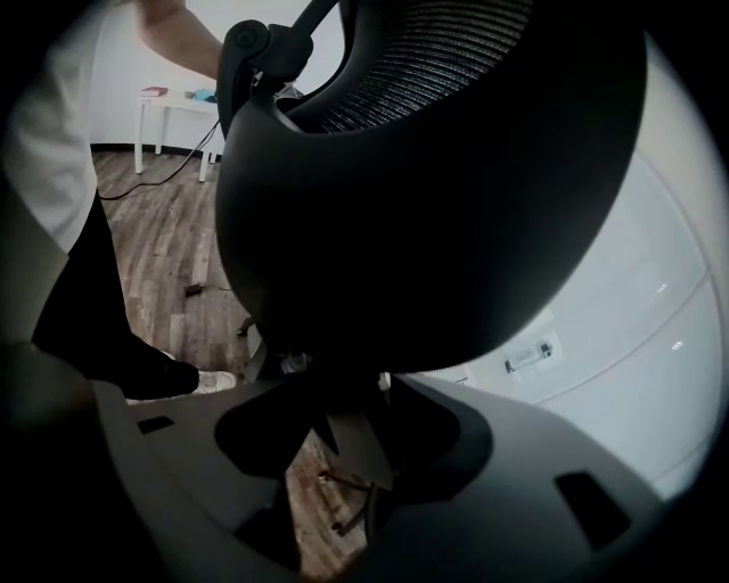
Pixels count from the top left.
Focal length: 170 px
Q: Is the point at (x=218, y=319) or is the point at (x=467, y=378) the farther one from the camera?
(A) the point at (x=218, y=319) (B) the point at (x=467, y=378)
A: A
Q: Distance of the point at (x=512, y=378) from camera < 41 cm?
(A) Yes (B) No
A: B
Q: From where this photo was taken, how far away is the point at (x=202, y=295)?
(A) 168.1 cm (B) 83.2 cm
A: B
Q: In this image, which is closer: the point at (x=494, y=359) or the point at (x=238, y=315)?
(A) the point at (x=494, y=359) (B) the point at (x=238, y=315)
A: A
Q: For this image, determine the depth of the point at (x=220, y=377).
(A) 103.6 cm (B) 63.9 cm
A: B
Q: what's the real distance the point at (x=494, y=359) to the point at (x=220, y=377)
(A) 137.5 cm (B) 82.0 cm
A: A
